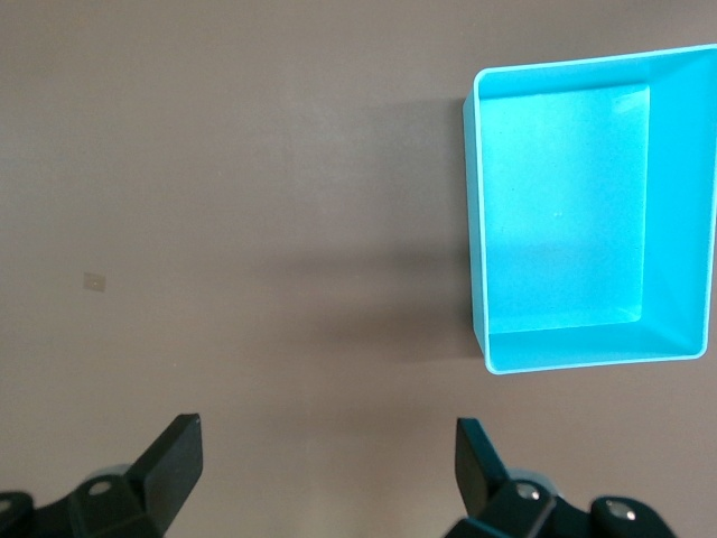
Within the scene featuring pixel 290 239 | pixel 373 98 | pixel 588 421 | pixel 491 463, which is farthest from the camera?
pixel 588 421

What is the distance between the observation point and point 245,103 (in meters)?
0.53

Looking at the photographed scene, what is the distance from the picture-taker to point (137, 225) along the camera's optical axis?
21.90 inches

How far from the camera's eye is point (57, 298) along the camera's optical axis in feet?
1.89

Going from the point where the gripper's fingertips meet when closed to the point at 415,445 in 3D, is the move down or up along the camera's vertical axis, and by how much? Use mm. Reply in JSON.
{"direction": "down", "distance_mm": 185}

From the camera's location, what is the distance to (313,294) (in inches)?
22.36

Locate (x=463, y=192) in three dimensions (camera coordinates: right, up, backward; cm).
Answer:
(12.7, 9.8, -54.0)

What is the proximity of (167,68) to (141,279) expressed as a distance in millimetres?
266

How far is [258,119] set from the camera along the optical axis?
52.8 centimetres

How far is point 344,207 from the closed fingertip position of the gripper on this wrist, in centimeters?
40.7

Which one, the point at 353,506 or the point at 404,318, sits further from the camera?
the point at 353,506

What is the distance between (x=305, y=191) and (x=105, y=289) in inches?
11.78

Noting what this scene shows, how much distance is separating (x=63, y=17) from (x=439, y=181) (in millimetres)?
490

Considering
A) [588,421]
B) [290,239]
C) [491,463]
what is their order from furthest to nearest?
[588,421]
[290,239]
[491,463]

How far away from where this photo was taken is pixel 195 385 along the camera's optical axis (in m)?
0.60

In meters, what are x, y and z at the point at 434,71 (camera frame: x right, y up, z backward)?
(0.087, 0.238, -0.514)

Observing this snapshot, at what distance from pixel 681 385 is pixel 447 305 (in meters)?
0.34

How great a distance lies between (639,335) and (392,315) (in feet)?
1.00

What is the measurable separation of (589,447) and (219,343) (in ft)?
1.75

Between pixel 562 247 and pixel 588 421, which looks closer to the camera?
pixel 562 247

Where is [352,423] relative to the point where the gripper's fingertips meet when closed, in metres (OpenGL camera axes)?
(-0.002, -0.152, -0.438)

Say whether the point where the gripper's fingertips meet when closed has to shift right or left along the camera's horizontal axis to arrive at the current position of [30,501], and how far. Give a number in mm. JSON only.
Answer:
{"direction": "left", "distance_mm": 78}

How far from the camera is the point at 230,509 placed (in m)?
0.63

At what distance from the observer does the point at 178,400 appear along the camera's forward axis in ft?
1.97

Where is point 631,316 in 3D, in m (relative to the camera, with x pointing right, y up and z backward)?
(0.355, -0.060, -0.566)

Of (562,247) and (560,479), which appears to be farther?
(560,479)

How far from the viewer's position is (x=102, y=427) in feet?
2.01
